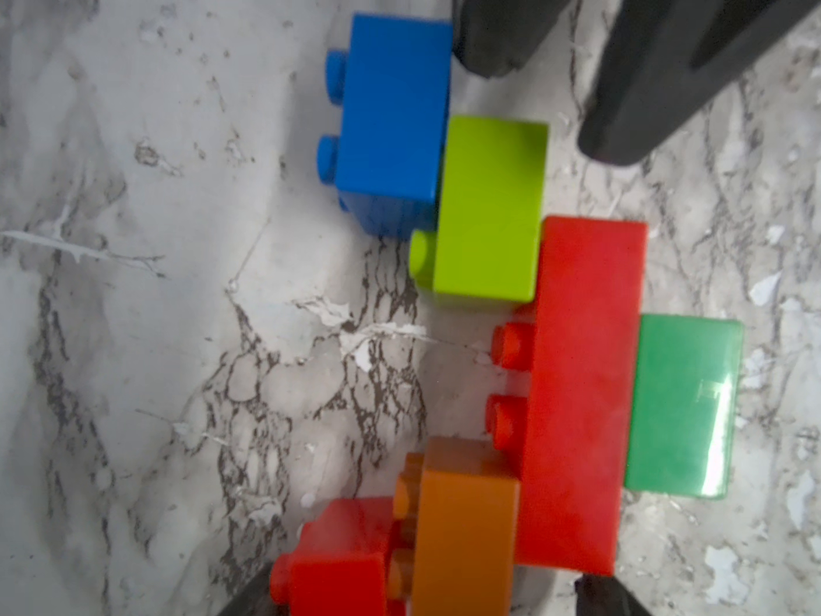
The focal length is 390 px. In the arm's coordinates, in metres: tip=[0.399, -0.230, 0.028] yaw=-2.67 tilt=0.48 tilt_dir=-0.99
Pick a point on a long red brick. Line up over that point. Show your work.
Long red brick: at (580, 388)
Where the gripper would land: (430, 579)
Error right in the picture ≈ 0.031 m
Error up in the picture ≈ 0.045 m
Picture right, in the arm's axes = (cos(yaw), sin(yaw)) = (cos(-2.67), sin(-2.67)) = (-0.891, -0.454)
Picture up, in the arm's axes = (-sin(yaw), cos(yaw)) = (0.454, -0.891)
Move = error right * picture right + error up * picture up = 0.031 * (-0.891, -0.454) + 0.045 * (0.454, -0.891) = (-0.007, -0.054) m
Goal = tip + move = (0.399, -0.230) + (-0.007, -0.054) = (0.392, -0.284) m
Length of the move = sqrt((-0.007)^2 + (-0.054)^2) = 0.054 m
Lined up before moving (within 0.02 m)? 0.054 >= 0.02, so no
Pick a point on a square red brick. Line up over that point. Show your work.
Square red brick: at (344, 605)
Where the gripper would land: (430, 579)
Error right in the picture ≈ -0.015 m
Error up in the picture ≈ 0.006 m, after correcting for the viewing angle (in raw pixels, the point is below the landing spot)
Picture right, in the arm's axes = (cos(yaw), sin(yaw)) = (cos(-2.67), sin(-2.67)) = (-0.891, -0.454)
Picture up, in the arm's axes = (-sin(yaw), cos(yaw)) = (0.454, -0.891)
Move = error right * picture right + error up * picture up = -0.015 * (-0.891, -0.454) + 0.006 * (0.454, -0.891) = (0.016, 0.001) m
Goal = tip + move = (0.399, -0.230) + (0.016, 0.001) = (0.415, -0.229) m
Length of the move = sqrt(0.016^2 + 0.001^2) = 0.016 m
Lined up before moving (within 0.02 m)? 0.016 < 0.02, so yes
